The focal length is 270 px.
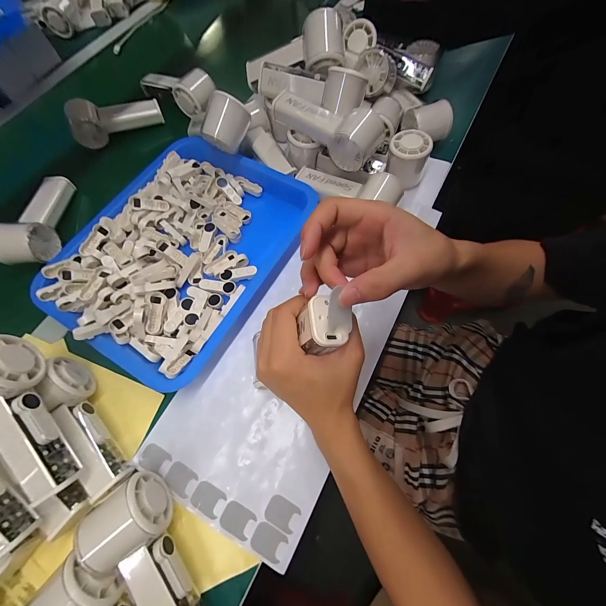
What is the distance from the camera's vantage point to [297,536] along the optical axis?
0.870ft

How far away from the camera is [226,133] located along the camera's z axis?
405 millimetres

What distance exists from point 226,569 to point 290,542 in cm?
6.5

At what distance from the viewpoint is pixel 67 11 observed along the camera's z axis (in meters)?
0.62

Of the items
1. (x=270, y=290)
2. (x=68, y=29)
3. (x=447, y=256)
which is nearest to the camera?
(x=447, y=256)

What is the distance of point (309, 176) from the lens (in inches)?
15.68

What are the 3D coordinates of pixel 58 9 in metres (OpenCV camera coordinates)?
(-0.542, -0.650, 0.596)

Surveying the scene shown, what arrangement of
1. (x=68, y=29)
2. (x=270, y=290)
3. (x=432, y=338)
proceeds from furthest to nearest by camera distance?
(x=68, y=29) > (x=432, y=338) > (x=270, y=290)

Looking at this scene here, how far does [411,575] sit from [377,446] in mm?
247

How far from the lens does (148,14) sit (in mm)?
692

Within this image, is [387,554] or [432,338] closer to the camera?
[387,554]

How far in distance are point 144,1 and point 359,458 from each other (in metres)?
1.12

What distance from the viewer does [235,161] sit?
41.2 centimetres

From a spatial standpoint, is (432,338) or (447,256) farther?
(432,338)

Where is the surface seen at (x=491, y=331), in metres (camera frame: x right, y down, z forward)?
(0.337, 0.051, 0.480)

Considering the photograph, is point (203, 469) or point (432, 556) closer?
point (432, 556)

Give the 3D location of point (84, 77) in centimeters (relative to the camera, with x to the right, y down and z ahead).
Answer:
(-49.9, -51.5, 61.6)

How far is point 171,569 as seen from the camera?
239 mm

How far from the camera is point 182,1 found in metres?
0.73

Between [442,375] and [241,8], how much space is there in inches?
48.27

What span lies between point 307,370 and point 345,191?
281mm

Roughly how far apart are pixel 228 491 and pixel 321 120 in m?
0.46

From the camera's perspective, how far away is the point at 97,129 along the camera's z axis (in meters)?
0.47
